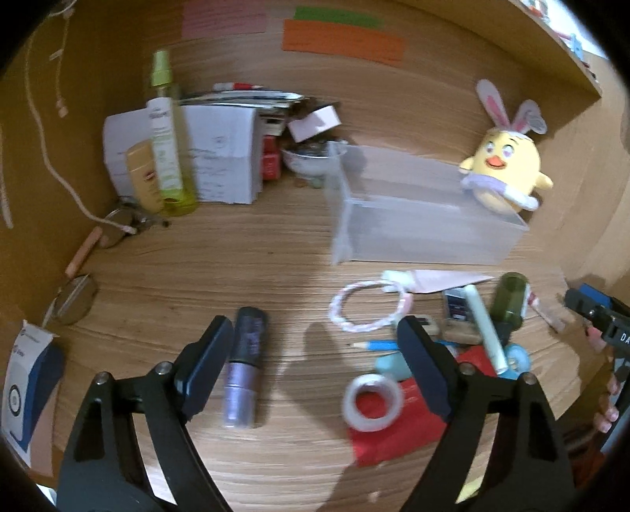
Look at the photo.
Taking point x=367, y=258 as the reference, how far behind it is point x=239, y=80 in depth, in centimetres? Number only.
6.5
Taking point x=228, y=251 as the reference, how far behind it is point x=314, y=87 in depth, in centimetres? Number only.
9.0
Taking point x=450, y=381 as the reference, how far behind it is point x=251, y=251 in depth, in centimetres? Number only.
18.9
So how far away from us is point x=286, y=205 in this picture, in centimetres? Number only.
32.3
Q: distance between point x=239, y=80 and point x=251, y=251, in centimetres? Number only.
30.3
